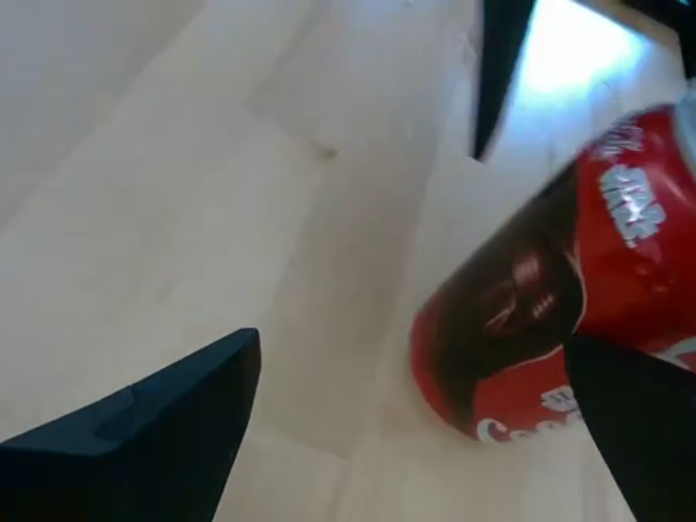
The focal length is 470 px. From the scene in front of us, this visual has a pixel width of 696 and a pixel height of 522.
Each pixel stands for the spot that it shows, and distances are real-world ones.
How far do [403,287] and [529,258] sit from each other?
0.09 m

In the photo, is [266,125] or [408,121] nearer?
[266,125]

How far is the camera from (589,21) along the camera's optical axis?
37.0 cm

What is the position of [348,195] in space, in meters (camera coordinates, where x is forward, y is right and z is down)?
(0.218, 0.001, -0.030)

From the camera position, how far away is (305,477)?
15.6 centimetres

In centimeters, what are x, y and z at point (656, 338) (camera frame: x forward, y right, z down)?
(9.0, 6.2, 1.6)

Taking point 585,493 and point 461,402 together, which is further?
point 585,493

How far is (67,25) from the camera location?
0.22 metres

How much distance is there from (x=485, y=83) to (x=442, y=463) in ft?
0.44

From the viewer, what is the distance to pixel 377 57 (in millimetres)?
271

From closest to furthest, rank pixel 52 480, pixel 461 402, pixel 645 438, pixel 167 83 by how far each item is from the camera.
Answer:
pixel 52 480 < pixel 645 438 < pixel 461 402 < pixel 167 83

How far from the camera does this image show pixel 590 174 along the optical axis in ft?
0.32

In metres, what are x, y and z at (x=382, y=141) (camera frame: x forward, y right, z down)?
(0.240, 0.018, -0.061)

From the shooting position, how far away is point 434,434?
0.574 ft

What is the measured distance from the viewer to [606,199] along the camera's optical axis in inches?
3.60

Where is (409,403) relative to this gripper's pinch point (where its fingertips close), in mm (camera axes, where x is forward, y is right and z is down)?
(69, 8, 34)

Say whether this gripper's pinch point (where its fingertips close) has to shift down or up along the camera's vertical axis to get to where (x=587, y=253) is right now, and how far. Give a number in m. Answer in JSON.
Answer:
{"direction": "up", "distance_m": 0.022}

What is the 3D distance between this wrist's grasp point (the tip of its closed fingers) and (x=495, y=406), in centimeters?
5.2

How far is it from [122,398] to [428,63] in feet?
0.87

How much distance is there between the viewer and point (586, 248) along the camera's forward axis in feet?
0.32

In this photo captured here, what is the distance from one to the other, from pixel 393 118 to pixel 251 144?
8.0cm

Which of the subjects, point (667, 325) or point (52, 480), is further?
point (667, 325)

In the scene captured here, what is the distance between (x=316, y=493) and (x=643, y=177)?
0.439 feet

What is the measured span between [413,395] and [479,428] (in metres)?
0.03

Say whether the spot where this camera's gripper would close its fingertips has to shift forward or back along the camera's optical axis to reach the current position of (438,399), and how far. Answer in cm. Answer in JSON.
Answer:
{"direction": "forward", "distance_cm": 6.1}

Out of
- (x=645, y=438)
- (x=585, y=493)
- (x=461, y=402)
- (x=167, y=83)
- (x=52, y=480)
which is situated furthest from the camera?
(x=167, y=83)

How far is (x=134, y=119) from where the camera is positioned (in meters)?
0.20
